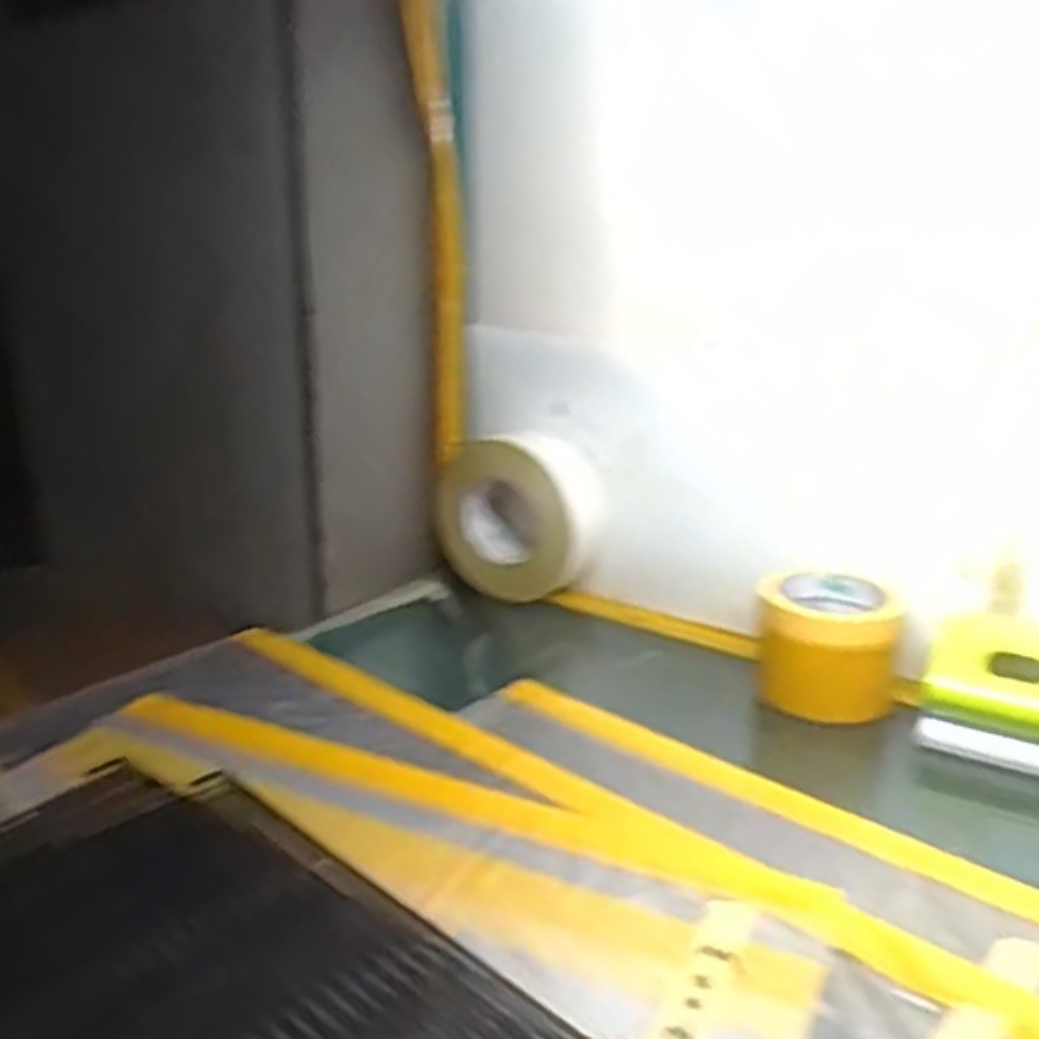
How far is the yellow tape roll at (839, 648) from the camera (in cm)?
74.1
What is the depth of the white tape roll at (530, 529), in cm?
87.4
